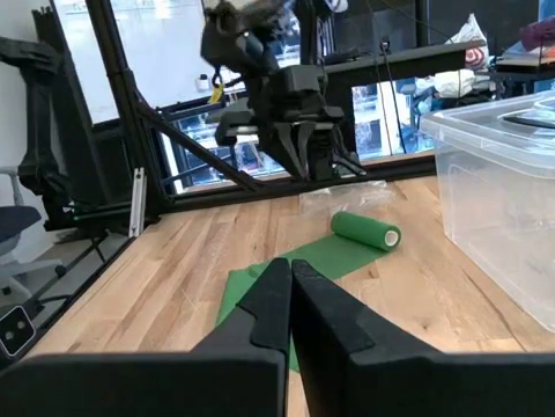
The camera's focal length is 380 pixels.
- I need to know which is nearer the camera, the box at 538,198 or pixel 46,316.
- The box at 538,198 is closest.
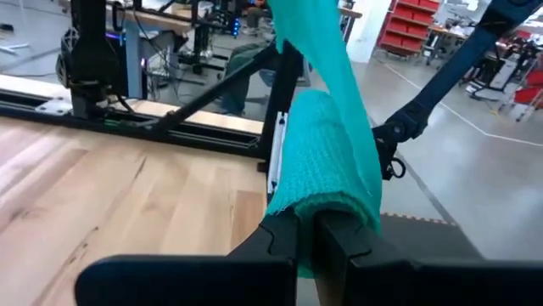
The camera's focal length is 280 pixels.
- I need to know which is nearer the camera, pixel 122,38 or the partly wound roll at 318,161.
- The partly wound roll at 318,161 is closest.
